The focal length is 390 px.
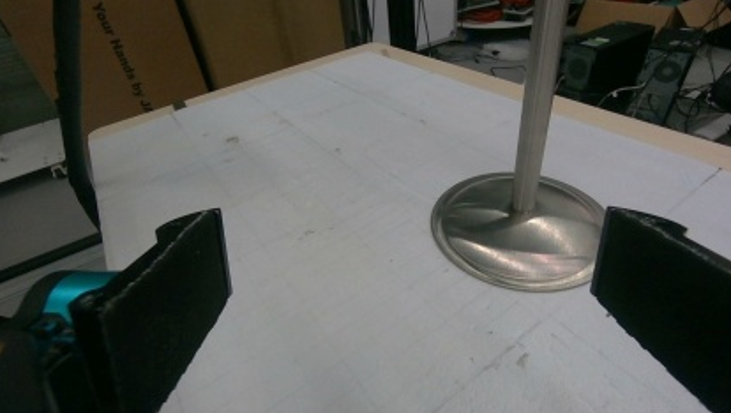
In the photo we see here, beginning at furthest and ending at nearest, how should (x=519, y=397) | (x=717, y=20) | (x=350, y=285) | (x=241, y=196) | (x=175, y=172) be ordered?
(x=717, y=20) → (x=175, y=172) → (x=241, y=196) → (x=350, y=285) → (x=519, y=397)

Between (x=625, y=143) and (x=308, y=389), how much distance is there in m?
0.393

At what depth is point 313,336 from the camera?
26.3 centimetres

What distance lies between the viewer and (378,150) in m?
0.447

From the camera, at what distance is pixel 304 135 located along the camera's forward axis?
501mm

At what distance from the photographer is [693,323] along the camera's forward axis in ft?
0.211

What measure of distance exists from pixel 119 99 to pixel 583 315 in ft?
6.109

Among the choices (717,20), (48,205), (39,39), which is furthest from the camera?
(717,20)

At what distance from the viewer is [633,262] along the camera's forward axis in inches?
2.95

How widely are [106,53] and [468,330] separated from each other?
5.860ft

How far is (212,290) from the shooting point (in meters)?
0.078

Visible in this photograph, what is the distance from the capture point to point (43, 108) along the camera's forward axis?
88.06 inches

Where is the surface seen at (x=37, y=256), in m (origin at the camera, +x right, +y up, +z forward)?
(-1.174, -0.181, 1.376)

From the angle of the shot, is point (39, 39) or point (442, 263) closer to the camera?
point (442, 263)

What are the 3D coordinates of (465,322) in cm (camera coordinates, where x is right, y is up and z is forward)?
(6.7, -7.8, 25.8)

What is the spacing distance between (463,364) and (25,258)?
5.640ft

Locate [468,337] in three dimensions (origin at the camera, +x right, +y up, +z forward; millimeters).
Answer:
(67, -85, 248)

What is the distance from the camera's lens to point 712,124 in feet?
5.186

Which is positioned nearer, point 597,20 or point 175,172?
point 175,172

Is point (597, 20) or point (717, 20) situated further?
point (597, 20)

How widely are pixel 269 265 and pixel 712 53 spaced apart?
9.243ft

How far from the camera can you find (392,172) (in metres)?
0.410

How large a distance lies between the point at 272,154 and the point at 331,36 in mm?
1710
